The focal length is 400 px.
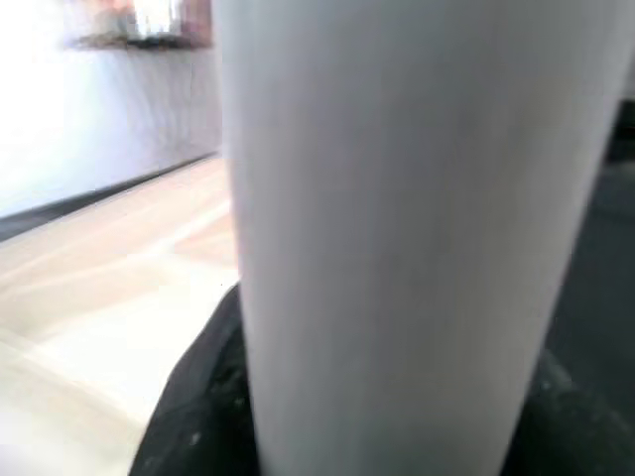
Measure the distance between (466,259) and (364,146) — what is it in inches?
0.70

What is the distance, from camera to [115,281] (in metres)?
0.324

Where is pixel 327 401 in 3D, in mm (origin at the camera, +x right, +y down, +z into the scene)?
(2, 24, 58)

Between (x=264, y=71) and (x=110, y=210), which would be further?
(x=110, y=210)

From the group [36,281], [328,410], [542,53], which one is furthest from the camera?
[36,281]

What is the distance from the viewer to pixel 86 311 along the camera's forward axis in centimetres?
29.2

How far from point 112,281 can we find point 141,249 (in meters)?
0.044

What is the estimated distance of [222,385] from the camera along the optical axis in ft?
0.201

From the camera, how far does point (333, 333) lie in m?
0.053

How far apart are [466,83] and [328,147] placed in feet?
0.049

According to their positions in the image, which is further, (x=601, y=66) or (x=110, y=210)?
(x=110, y=210)

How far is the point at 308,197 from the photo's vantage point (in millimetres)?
46

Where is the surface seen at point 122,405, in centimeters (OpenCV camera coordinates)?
(-10.8, 9.6, 22.4)

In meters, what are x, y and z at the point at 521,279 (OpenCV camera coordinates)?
(0.025, 0.006, 0.050)

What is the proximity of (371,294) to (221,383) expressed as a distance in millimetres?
29

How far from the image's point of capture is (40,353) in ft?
0.846

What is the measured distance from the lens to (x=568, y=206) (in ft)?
0.156

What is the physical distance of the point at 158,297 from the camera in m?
0.311

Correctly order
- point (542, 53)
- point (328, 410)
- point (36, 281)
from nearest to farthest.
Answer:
point (542, 53) → point (328, 410) → point (36, 281)

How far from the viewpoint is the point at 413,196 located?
0.143ft

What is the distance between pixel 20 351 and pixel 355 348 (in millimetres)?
290

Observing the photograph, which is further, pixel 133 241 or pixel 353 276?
pixel 133 241
